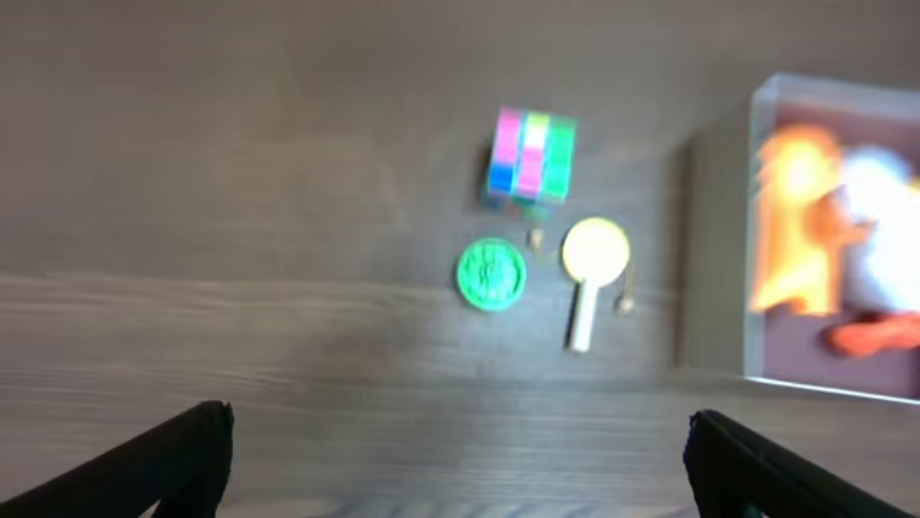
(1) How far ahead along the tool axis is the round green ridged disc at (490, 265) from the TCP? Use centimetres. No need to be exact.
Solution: ~25 centimetres
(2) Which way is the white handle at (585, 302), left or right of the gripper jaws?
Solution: right
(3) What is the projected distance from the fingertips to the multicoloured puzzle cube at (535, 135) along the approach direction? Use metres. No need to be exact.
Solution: ~0.27 metres
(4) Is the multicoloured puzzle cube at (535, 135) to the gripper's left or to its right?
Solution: right
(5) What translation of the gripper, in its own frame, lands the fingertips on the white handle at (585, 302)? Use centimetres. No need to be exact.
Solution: right by 10 centimetres, down by 12 centimetres and forward by 24 centimetres
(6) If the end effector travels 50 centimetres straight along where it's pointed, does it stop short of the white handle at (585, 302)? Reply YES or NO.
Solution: NO
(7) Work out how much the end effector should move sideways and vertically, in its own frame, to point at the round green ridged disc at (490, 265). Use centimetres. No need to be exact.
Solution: right by 2 centimetres and down by 9 centimetres
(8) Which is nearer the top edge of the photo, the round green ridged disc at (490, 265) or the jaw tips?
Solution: the round green ridged disc at (490, 265)
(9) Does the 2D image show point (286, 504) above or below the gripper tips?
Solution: below
